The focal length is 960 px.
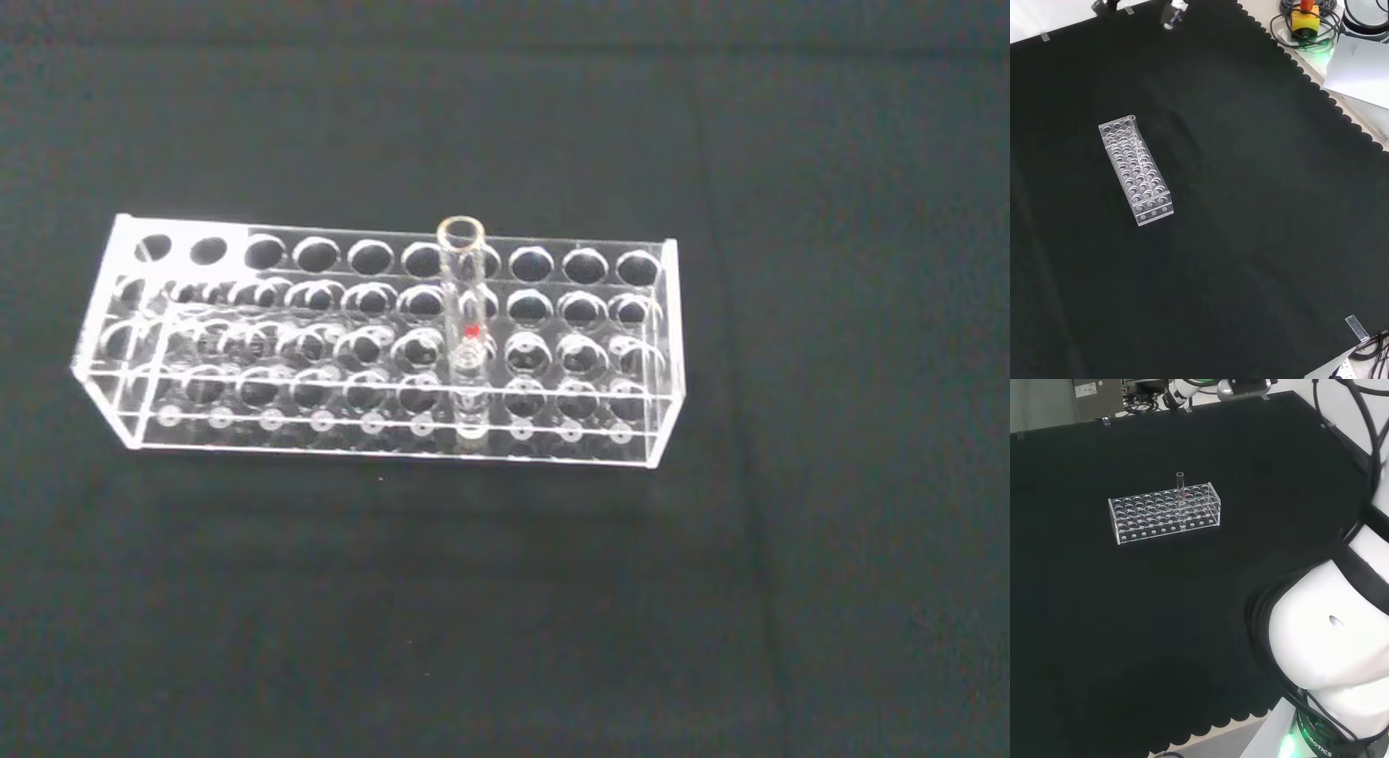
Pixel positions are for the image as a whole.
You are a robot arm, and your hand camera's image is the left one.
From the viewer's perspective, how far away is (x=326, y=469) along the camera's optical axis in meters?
0.453

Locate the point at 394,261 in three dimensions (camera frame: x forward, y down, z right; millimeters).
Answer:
(436, -54, -53)

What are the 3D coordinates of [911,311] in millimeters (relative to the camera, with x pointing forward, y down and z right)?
(511, -36, 211)

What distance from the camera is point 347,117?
1.856 ft

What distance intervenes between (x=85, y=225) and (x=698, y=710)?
1.291ft

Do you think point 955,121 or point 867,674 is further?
point 955,121

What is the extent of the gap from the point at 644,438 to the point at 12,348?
0.314 m

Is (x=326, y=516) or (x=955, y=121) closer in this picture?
(x=326, y=516)

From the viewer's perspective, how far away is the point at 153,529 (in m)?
0.435

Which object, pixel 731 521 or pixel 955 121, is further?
pixel 955 121

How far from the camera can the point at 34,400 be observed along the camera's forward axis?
1.530 feet

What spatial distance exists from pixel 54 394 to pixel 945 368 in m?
0.441

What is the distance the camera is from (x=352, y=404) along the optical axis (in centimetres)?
44.4

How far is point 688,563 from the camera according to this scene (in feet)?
1.431

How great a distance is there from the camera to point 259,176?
0.541 m

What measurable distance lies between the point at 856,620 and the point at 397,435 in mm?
223

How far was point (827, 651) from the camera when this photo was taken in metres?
0.419
